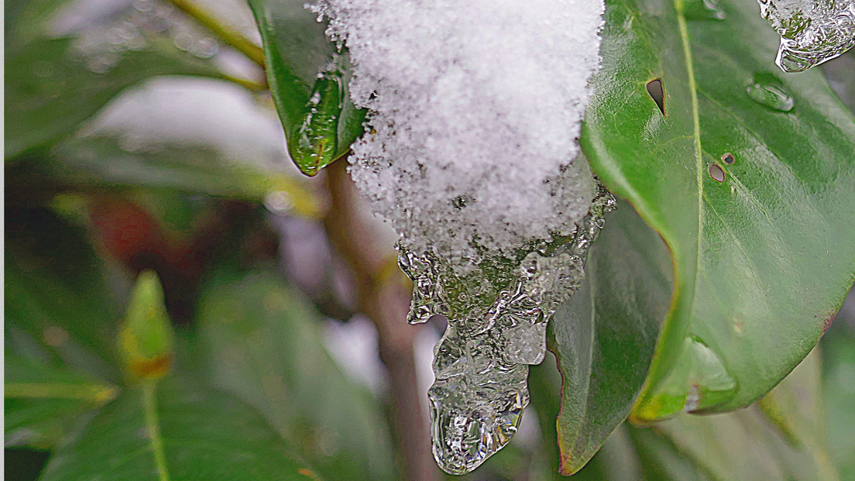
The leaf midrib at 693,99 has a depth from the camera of 0.113m.
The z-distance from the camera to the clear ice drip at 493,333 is 0.107m.
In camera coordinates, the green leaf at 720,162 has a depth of 0.108m.
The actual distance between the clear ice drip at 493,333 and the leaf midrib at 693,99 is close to 0.034m.
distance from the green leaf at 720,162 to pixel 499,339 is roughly 0.030m
